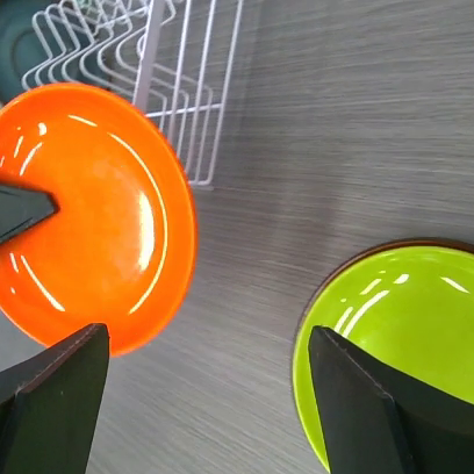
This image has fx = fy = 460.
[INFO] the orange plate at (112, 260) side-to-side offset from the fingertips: 5.9 cm left.
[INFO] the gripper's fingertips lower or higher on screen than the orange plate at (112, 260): Lower.
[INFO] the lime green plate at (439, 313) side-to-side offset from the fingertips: 12.5 cm right.
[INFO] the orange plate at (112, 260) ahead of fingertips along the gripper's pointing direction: 9.9 cm.
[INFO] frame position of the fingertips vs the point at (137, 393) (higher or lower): Higher.
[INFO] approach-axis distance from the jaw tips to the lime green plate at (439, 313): 6.3 cm.
